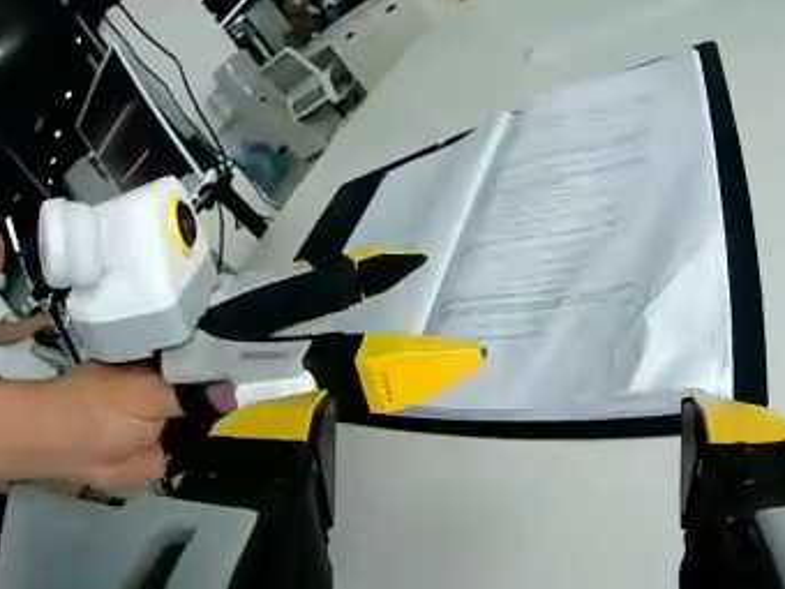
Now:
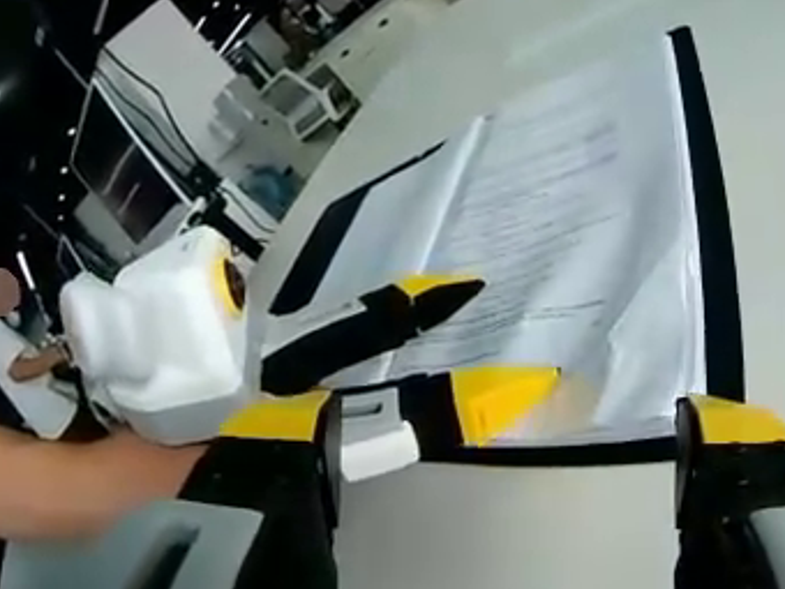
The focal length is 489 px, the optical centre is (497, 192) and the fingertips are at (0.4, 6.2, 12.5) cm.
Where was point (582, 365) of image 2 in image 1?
[614, 343]
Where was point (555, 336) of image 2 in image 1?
[584, 317]
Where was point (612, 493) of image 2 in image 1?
[642, 461]
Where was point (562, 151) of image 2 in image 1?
[591, 150]
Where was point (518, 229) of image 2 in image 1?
[546, 218]
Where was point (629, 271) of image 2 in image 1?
[658, 260]
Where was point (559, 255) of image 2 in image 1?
[588, 245]
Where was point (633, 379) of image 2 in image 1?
[670, 356]
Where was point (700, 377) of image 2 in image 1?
[728, 365]
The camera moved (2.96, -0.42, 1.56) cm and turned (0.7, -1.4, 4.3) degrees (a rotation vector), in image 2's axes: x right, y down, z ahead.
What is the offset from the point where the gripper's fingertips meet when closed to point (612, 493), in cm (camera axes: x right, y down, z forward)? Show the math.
Match in image 1: (642, 461)
Lens distortion: too large to triangulate
Estimated depth ≈ 15.2 cm
Right of the camera ≈ 4.2 cm
Down from the camera ≈ 11.1 cm
Offset = (right, down, depth) - fingertips = (4.2, 11.1, 15.2) - (0.4, 6.2, 12.5) = (3.8, 4.9, 2.7) cm
Between the fingers? no
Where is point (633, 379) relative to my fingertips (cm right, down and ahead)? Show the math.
Match in image 1: (670, 356)
Lens distortion: too large to triangulate
Estimated depth ≈ 16.9 cm
Right of the camera ≈ 5.1 cm
Down from the camera ≈ 7.0 cm
Offset = (right, down, depth) - fingertips = (5.1, 7.0, 16.9) - (0.4, 6.2, 12.5) = (4.7, 0.8, 4.4) cm
Between the fingers? no
